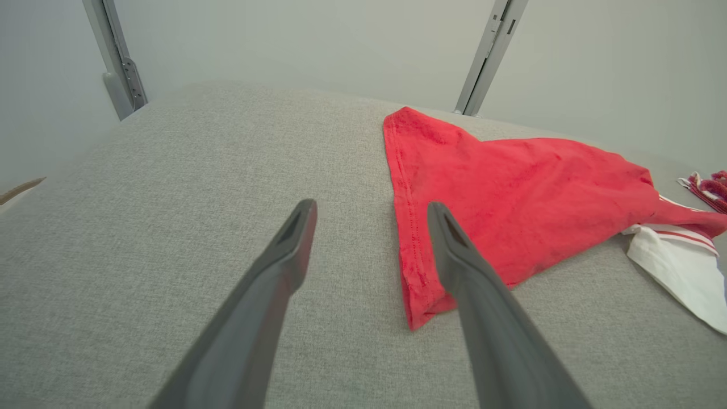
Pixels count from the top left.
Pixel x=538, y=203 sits 0.258 meters from the camera.
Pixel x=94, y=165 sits 0.268 meters from the camera.
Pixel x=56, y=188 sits 0.240 meters from the camera.
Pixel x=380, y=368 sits 0.180 meters from the camera.
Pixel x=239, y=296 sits 0.065 meters from the camera.
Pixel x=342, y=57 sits 0.766 meters from the camera.
